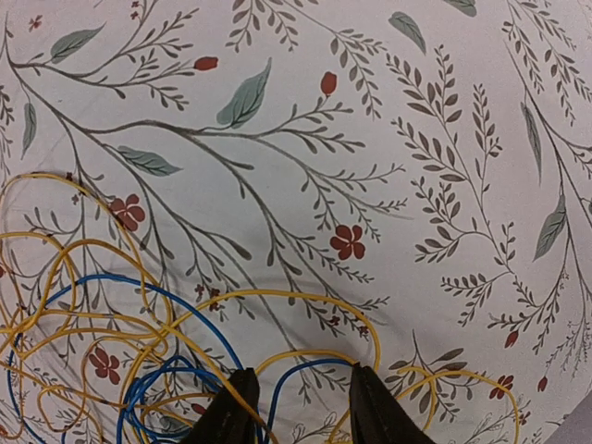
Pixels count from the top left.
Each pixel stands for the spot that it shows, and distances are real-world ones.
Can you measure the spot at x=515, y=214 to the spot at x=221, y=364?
They're about 152 millimetres apart.
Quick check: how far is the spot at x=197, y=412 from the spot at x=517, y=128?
approx 205 millimetres
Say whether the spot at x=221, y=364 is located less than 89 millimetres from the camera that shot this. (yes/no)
No.
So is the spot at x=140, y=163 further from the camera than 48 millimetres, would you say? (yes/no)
Yes.
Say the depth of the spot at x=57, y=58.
About 108 millimetres.
